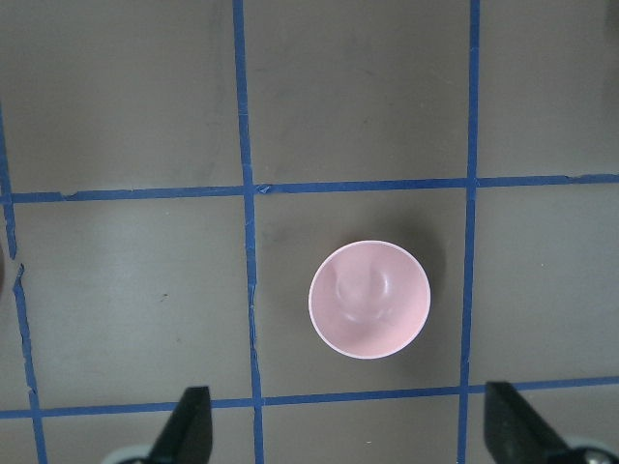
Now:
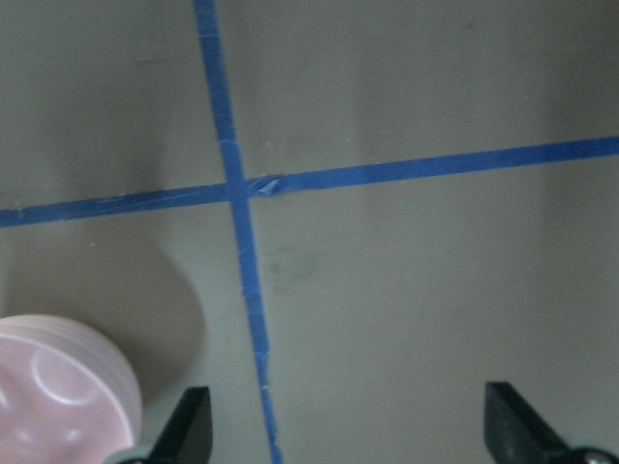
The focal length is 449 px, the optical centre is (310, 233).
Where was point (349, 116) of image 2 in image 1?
[308, 158]
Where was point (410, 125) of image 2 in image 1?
[338, 165]
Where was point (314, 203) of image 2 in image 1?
[288, 200]
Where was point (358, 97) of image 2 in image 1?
[313, 149]
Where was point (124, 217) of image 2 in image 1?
[187, 199]
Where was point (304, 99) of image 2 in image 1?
[287, 147]
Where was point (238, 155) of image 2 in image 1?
[251, 172]
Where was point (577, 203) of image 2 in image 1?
[420, 211]
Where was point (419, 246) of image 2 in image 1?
[340, 228]
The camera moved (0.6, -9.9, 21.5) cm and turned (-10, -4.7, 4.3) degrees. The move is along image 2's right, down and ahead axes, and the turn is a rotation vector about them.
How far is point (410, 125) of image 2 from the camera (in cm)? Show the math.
Same point in image 1: (338, 165)
Lens distortion: small
Corrected for the turn = (338, 165) rotated by (10, 4.7, -4.3) degrees = (369, 77)
Disparity in y = 77 − 125 = -48 px
Pixels from centre = 77 − 233 = -156 px
Depth = (focal length × move down − pixels from centre × move ahead) ÷ disparity = (449 × (-9.9) − (-156) × 21.5) ÷ (-48) = (-4445.1 − (-3354)) ÷ (-48) = -1091.1 ÷ (-48) = 22.7 cm
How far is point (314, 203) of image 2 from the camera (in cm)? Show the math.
Same point in image 1: (288, 200)
Lens distortion: small
Corrected for the turn = (288, 200) rotated by (10, 4.7, -4.3) degrees = (319, 120)
Disparity in y = 120 − 203 = -83 px
Pixels from centre = 120 − 233 = -113 px
Depth = (focal length × move down − pixels from centre × move ahead) ÷ disparity = (449 × (-9.9) − (-113) × 21.5) ÷ (-83) = (-4445.1 − (-2429.5)) ÷ (-83) = -2015.6 ÷ (-83) = 24.3 cm
